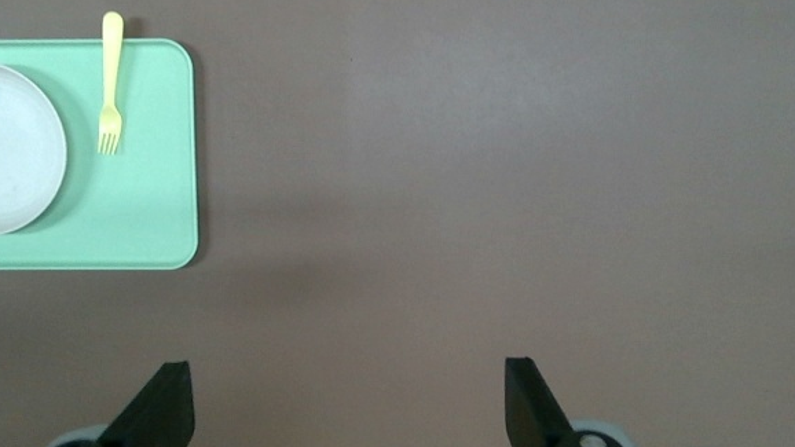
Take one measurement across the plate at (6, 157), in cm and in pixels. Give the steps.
Real size ≈ 19.1 cm
Edges: (4, 66), (4, 233)
Apparent size = 233 − 66 = 167 px
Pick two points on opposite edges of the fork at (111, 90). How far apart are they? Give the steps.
Real size ≈ 16.0 cm
Edges: (109, 154), (114, 13)
Apparent size = √((114 − 109)² + (154 − 13)²) = 141 px
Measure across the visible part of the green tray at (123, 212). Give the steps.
Real size ≈ 26.6 cm
Edges: (69, 40), (69, 268)
Apparent size = 268 − 40 = 228 px
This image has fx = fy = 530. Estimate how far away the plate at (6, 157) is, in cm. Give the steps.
Depth = focal length × real size / apparent size = 530 × 19.1 / 167 = 60.6 cm
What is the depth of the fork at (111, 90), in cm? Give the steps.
Depth = focal length × real size / apparent size = 530 × 16.0 / 141 = 60.1 cm
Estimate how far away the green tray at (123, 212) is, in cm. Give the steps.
Depth = focal length × real size / apparent size = 530 × 26.6 / 228 = 61.8 cm
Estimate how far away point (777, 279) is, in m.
0.617
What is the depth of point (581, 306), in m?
0.622
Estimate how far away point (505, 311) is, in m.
0.624
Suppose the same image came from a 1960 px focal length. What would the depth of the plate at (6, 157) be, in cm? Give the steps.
Depth = focal length × real size / apparent size = 1960 × 19.1 / 167 = 224.2 cm
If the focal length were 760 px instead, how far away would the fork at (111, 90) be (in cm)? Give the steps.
Depth = focal length × real size / apparent size = 760 × 16.0 / 141 = 86.2 cm
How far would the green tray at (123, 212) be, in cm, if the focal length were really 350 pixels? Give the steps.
Depth = focal length × real size / apparent size = 350 × 26.6 / 228 = 40.8 cm
